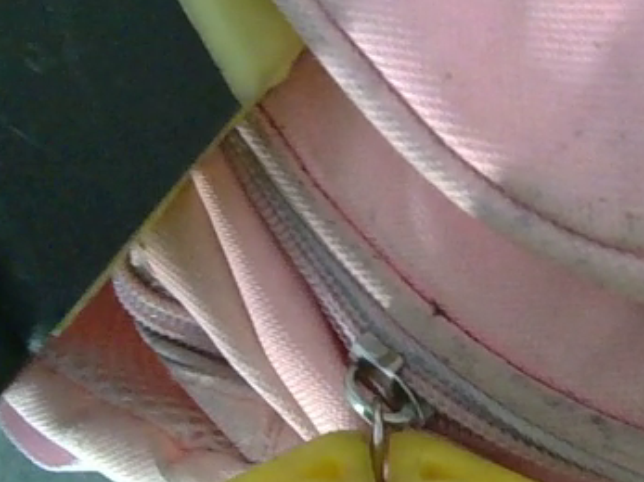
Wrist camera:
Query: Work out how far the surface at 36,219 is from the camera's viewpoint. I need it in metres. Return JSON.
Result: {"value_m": 0.076}
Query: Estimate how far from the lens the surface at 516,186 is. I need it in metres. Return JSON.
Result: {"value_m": 0.089}
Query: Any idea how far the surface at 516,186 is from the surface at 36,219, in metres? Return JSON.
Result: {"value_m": 0.055}
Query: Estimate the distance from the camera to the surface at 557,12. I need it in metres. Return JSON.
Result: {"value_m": 0.087}
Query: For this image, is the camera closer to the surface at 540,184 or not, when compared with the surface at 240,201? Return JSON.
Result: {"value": true}
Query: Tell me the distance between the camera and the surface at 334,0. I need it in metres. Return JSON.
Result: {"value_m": 0.095}
